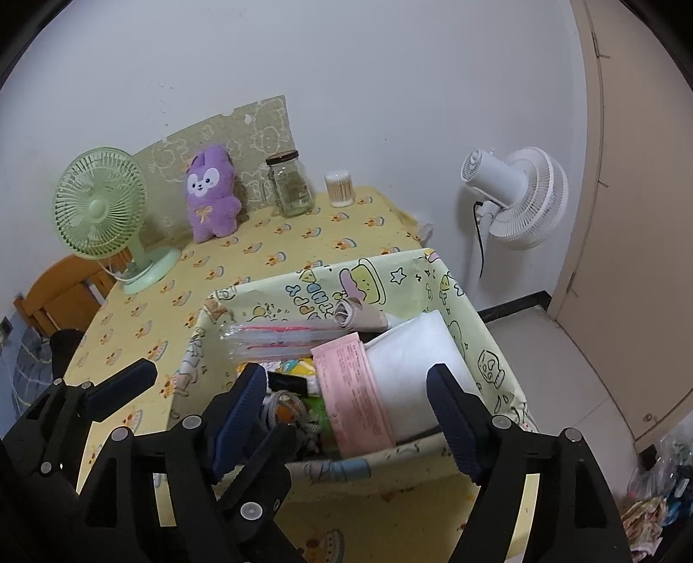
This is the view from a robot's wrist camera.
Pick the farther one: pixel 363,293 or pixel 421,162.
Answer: Pixel 421,162.
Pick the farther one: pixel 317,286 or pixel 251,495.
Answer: Pixel 317,286.
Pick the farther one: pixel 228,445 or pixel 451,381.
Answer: Pixel 451,381.
